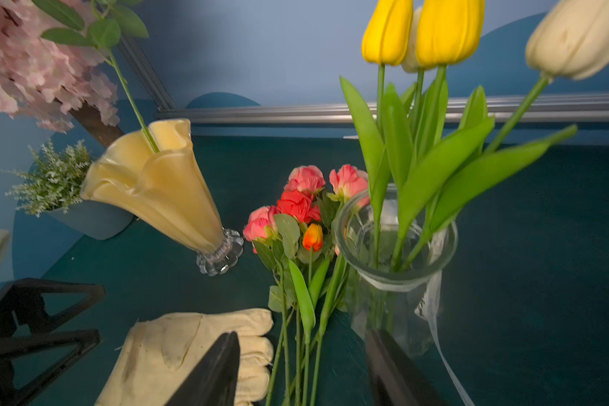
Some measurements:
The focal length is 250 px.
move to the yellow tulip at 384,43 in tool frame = 60 mm to the right, 107 mm up and 143 mm forward
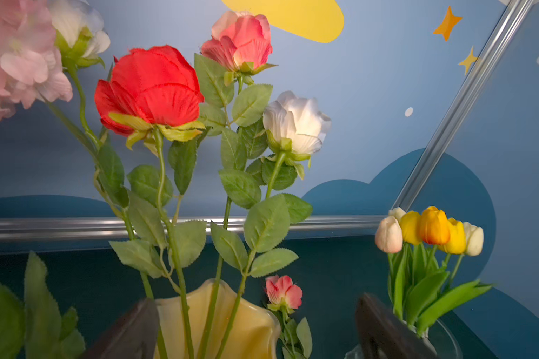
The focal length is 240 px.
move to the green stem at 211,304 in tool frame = 48 mm to the left, 145 mm down and 95 mm forward
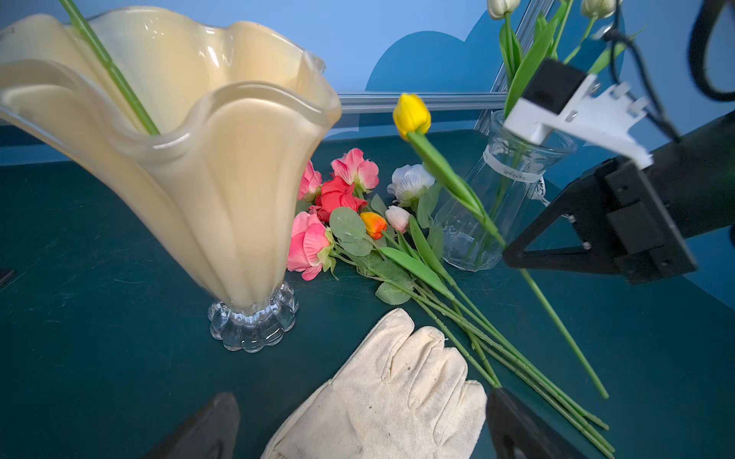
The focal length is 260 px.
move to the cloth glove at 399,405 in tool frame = 34 mm to the right, 147 mm down and 90 mm forward
